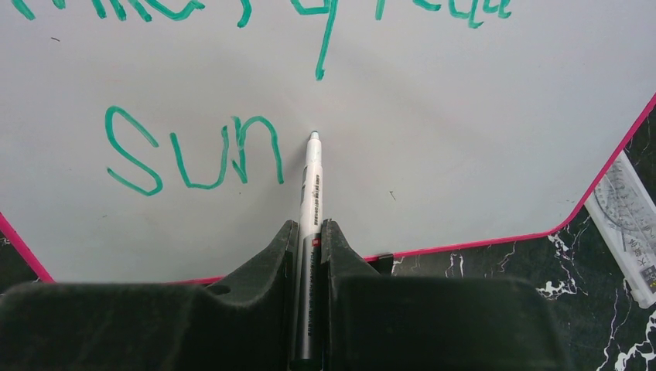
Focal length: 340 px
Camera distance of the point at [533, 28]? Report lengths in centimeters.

Its depth is about 17.5cm.

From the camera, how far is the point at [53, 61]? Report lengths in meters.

It's about 0.144m away.

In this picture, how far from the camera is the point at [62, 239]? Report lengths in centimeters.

Close to 20.3cm.

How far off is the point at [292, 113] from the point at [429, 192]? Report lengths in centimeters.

Somewhere around 11.7cm.

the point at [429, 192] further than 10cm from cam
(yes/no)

yes

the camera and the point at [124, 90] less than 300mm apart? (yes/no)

yes

